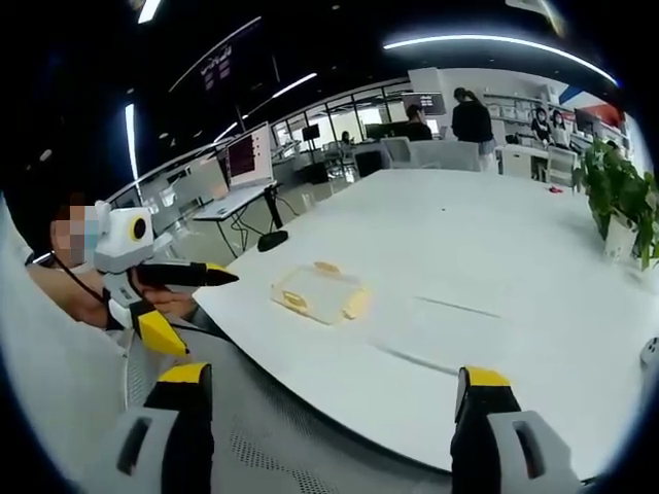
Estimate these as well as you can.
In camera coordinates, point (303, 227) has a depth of 27.2 inches.
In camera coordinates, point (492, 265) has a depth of 13.1 inches.
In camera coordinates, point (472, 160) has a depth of 37.8 inches.
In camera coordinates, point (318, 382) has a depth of 9.8 inches.
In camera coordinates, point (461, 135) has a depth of 68.9 inches.
